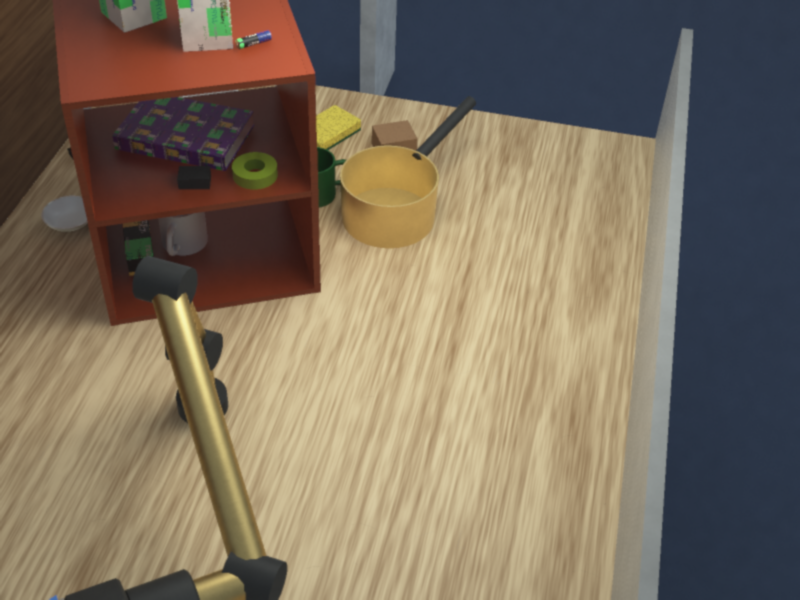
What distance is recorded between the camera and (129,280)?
1771mm

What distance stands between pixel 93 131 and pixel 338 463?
666mm

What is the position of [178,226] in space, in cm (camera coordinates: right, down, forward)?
(-36.4, -12.1, 177.3)

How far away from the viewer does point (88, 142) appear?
169.6 centimetres

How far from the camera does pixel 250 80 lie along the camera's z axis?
1.470m

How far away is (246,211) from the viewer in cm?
190.5

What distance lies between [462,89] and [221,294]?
2020 millimetres

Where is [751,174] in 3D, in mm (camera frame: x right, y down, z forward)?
(1077, -384, 3308)

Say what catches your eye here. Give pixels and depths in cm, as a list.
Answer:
- block (194, 177): 161.0 cm
- book (185, 131): 168.1 cm

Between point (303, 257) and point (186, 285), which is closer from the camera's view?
point (186, 285)

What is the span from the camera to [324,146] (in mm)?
2040

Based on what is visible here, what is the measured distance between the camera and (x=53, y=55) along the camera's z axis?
2.256m

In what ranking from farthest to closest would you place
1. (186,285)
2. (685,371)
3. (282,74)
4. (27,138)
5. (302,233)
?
(685,371), (27,138), (302,233), (282,74), (186,285)

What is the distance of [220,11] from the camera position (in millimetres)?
1480

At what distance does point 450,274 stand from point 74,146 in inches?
25.88

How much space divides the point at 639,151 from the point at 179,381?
3.724ft

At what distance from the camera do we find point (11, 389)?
1.613 m

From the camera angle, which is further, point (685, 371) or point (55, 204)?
point (685, 371)
